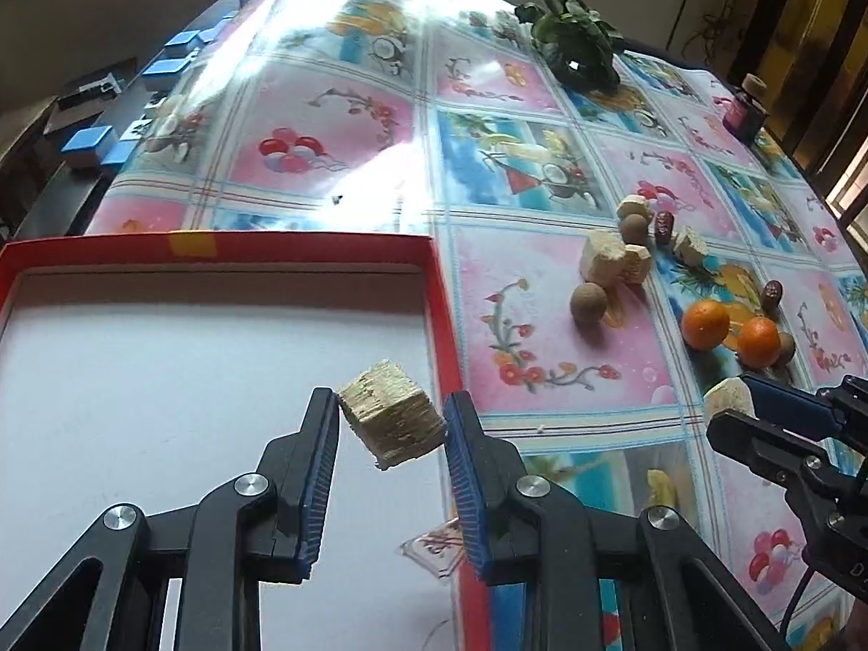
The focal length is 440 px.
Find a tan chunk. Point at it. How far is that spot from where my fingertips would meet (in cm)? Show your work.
Where the fingertips would meet: pixel (388, 415), depth ~ 13.1 cm
Tan chunk: pixel (392, 415), depth ~ 10.8 cm
Ahead = object depth - fingertip depth = 10.8 - 13.1 = -2.3 cm
Right of the fingertips ~ 0.1 cm
Down from the fingertips ~ -0.6 cm
Total distance = sqrt(ahead**2 + right**2 + down**2) = sqrt((-2.3)**2 + 0.1**2 + (-0.6)**2) = 2.4 cm
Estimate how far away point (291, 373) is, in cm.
20.3
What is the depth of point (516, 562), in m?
0.07
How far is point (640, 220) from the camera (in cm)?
26.8
